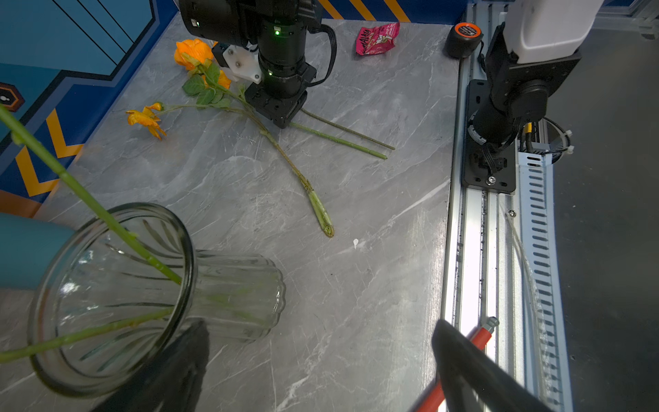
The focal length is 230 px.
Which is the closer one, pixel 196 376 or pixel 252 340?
pixel 196 376

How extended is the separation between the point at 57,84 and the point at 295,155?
1.626ft

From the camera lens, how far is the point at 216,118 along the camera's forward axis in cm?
46.3

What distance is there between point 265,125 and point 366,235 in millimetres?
271

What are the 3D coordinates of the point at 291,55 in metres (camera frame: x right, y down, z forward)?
(-0.034, -0.161, 0.272)

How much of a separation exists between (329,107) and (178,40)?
0.449 meters

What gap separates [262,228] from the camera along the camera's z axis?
36.7cm

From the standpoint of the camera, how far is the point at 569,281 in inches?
11.52

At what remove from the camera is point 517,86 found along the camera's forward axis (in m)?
0.258

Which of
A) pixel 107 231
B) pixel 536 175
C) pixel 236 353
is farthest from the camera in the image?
pixel 536 175

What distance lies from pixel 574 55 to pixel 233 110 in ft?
1.602

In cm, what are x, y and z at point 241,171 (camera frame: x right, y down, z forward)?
(-14.1, -4.9, 41.1)

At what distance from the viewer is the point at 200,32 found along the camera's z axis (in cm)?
25.1

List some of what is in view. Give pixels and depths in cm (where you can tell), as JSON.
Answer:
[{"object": "clear glass vase", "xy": [242, 293]}, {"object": "pink packet", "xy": [378, 37], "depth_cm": 46.1}]

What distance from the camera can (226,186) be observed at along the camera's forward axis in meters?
0.403

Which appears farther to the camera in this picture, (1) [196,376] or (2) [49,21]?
(2) [49,21]

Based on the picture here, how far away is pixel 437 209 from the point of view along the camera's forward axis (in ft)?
1.132

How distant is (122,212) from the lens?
0.504 ft
